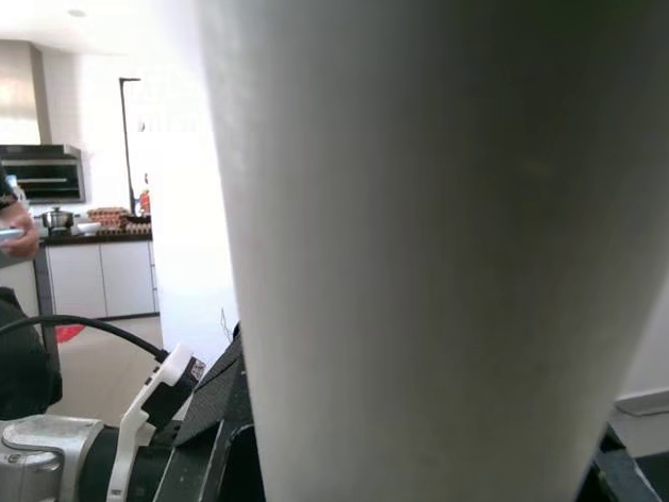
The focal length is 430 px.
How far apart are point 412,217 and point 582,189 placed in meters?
0.02

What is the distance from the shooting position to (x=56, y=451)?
23.4cm

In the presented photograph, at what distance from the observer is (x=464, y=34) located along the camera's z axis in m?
0.04

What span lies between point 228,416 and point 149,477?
21.4 centimetres

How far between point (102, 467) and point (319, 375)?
0.24 metres

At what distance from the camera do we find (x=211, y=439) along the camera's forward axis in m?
0.06

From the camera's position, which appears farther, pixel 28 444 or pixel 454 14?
pixel 28 444

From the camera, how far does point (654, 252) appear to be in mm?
48

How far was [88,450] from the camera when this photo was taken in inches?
9.45

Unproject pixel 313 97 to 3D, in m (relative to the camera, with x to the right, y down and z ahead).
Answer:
(-0.002, -0.015, 0.042)

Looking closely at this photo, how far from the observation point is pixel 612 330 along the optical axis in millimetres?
51

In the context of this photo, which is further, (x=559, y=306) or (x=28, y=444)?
(x=28, y=444)

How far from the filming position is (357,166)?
1.71 inches

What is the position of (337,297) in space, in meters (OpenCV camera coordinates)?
(0.000, 0.005, 0.049)

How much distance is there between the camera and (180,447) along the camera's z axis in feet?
0.21

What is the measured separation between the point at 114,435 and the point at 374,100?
0.898 ft
